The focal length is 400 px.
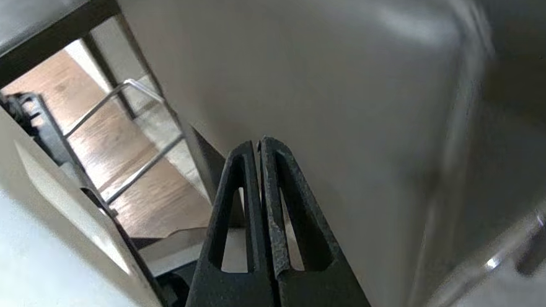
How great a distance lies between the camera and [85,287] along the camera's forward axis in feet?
0.789

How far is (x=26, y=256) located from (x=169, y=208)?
33.51 inches

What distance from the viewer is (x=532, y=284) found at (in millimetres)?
801

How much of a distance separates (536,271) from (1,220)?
90.7 centimetres

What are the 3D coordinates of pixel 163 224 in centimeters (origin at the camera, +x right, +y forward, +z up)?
(-28.7, 102.1, -18.7)

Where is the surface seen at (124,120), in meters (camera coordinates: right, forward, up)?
(-0.500, 1.308, 0.113)

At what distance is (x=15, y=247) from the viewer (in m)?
0.209

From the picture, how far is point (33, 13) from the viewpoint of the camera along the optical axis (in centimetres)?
64.8

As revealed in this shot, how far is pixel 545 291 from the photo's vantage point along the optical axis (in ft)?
2.594

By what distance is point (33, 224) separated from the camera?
210mm

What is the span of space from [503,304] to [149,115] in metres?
1.063

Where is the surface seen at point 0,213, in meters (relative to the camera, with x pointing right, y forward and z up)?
(-0.146, 0.199, -0.032)

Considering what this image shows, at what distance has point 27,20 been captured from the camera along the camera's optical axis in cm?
63.7

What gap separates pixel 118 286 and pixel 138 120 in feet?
3.645

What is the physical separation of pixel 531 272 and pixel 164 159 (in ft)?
3.003

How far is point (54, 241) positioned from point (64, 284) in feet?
0.104

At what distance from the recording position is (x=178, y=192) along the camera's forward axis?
1.076 meters

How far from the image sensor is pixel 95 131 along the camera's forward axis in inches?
51.08
